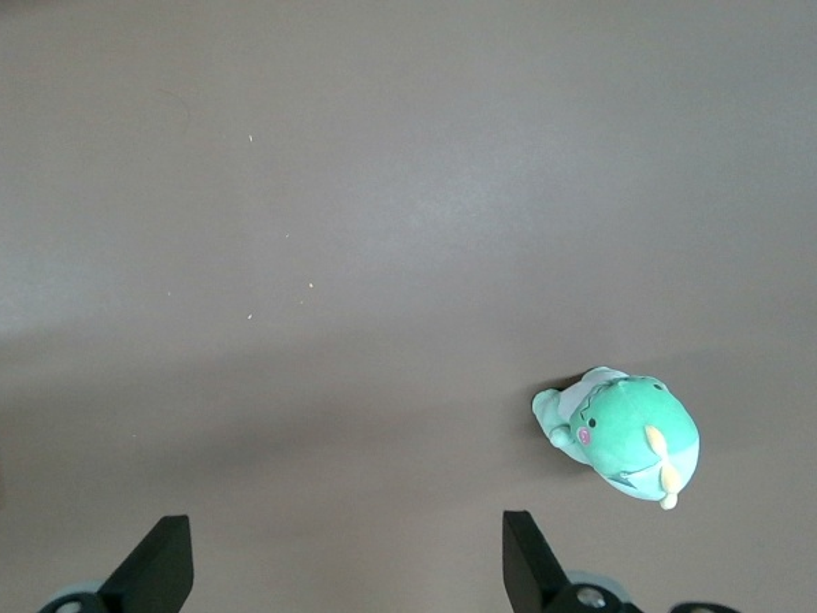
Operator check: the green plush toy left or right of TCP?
To reach the green plush toy, the hand has to go right.
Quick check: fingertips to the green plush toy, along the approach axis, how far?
The forward distance from the fingertips along the gripper's pointing direction to the green plush toy is 0.294 m.
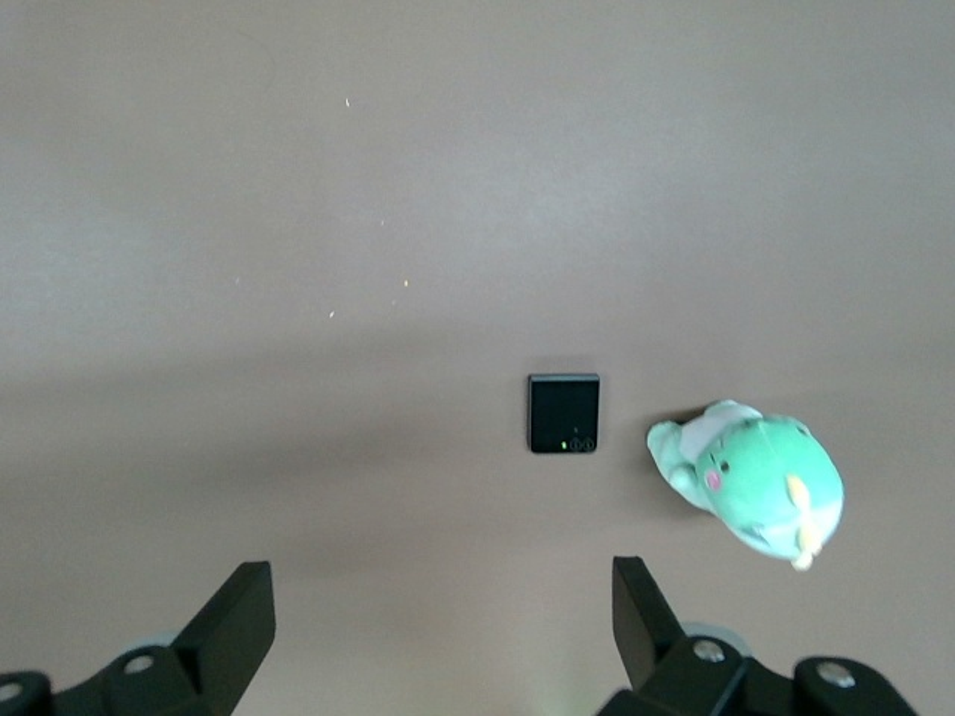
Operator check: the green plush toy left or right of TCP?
To reach the green plush toy, the hand has to go right.
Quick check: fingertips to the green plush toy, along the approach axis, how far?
The forward distance from the fingertips along the gripper's pointing direction to the green plush toy is 0.272 m.
